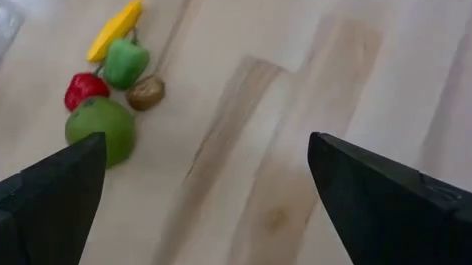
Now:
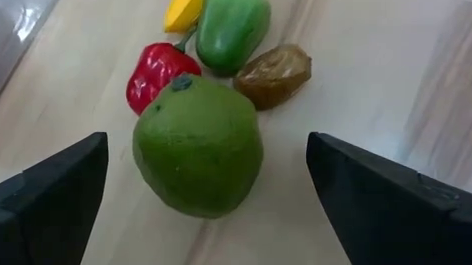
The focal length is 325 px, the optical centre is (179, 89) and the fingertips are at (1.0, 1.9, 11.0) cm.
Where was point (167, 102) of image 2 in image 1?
[81, 112]
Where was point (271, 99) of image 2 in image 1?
[142, 107]
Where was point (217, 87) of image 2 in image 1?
[108, 105]
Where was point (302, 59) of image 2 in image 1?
[159, 85]
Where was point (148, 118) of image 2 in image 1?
[71, 119]
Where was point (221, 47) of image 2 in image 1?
[116, 77]
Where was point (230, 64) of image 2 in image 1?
[123, 85]
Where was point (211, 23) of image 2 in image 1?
[110, 63]
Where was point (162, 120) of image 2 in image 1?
[78, 121]
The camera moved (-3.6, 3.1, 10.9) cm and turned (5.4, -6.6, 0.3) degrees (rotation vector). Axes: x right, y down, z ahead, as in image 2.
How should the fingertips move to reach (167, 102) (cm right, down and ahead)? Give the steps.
Same point in image 1: (81, 112)
Lens distortion: small
Corrected for the turn = (81, 112) rotated by (-5.4, 6.6, -0.3) degrees = (120, 142)
Parallax in x = 120 - 167 = -47 px
Pixels from centre = 120 - 179 = -59 px
Depth = (focal length · move right - pixels from centre · move ahead) / parallax = (325 · (-3.6) - (-59) · 10.9) / (-47) = (-1170 - (-643.1)) / (-47) = -526.9 / (-47) = 11.2 cm
Right of the camera = (x - centre x) · depth / focal length = (167 - 179) · 11.2 / 325 = -0.4 cm
Down from the camera = (y - centre y) · depth / focal length = (102 - 89) · 11.2 / 325 = 0.4 cm
Offset = (right, down, depth) - fingertips = (-0.4, 0.4, 11.2) - (1.0, 1.9, 11.0) = (-1.4, -1.5, 0.2) cm
Between the fingers? maybe
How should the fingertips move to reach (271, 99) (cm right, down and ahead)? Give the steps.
Same point in image 1: (142, 107)
Lens distortion: small
Corrected for the turn = (142, 107) rotated by (-5.4, 6.6, -0.3) degrees = (180, 138)
Parallax in x = 180 - 271 = -91 px
Pixels from centre = 180 - 179 = 1 px
Depth = (focal length · move right - pixels from centre · move ahead) / parallax = (325 · (-3.6) - 1 · 10.9) / (-91) = (-1170 - 10.9) / (-91) = -1180.9 / (-91) = 13.0 cm
Right of the camera = (x - centre x) · depth / focal length = (271 - 179) · 13.0 / 325 = 3.7 cm
Down from the camera = (y - centre y) · depth / focal length = (99 - 89) · 13.0 / 325 = 0.4 cm
Offset = (right, down, depth) - fingertips = (3.7, 0.4, 13.0) - (1.0, 1.9, 11.0) = (2.7, -1.5, 2.0) cm
Between the fingers? no
